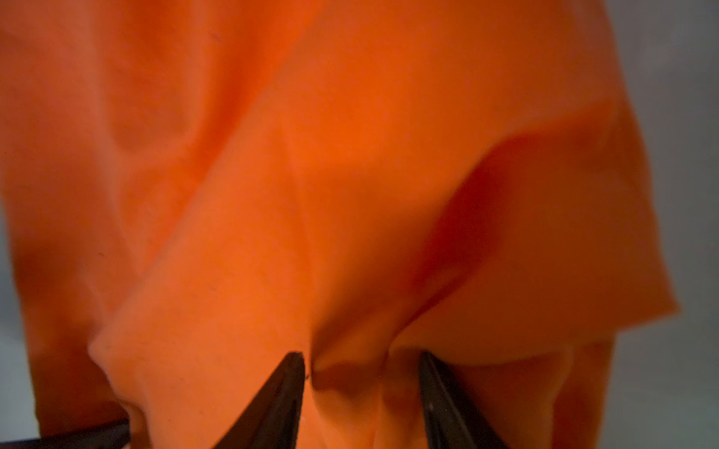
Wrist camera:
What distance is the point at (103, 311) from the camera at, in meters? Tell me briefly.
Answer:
0.128 meters from the camera.
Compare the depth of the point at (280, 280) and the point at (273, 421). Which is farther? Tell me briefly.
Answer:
That's the point at (280, 280).
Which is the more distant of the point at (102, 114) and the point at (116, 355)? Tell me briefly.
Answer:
The point at (116, 355) is further away.
